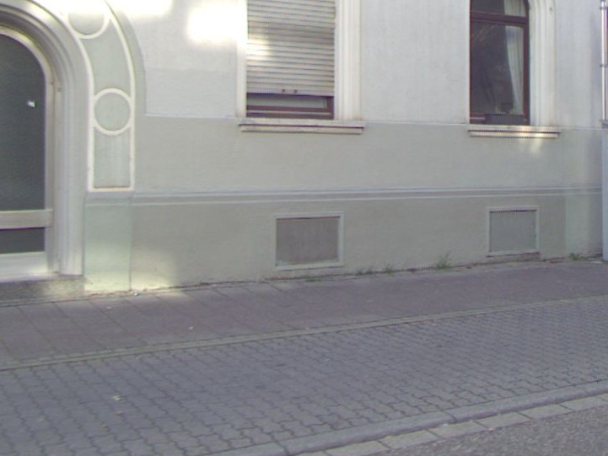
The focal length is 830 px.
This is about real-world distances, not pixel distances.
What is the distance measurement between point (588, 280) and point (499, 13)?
361 cm

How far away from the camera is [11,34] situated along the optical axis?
7479 mm

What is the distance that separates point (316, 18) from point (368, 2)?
0.60 metres

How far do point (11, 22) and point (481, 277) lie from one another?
5282 millimetres

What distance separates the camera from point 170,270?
805cm

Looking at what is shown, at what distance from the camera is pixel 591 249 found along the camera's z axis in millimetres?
10798

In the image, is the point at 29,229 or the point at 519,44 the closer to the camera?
the point at 29,229

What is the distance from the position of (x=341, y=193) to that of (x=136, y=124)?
235 cm

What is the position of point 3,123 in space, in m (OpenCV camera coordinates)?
(-2.72, -0.92, 7.56)

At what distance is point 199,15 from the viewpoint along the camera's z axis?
8.03 metres

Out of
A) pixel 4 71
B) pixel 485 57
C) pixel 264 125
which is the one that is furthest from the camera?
pixel 485 57

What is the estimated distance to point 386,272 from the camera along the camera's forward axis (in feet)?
29.6

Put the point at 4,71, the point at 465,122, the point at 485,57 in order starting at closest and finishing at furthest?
the point at 4,71, the point at 465,122, the point at 485,57

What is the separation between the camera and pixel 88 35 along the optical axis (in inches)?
296

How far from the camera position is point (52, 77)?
7714mm

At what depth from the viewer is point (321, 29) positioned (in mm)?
9021

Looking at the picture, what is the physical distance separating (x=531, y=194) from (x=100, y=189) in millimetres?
5357

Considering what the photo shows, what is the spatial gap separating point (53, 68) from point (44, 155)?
31.0 inches

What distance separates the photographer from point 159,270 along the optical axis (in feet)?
26.1

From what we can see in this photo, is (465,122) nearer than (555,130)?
Yes

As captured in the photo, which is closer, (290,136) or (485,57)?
(290,136)

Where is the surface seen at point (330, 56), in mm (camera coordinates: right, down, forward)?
(290, -1820, 9065)

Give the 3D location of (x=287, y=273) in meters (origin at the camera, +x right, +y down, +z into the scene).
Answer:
(-0.17, 0.44, 8.66)
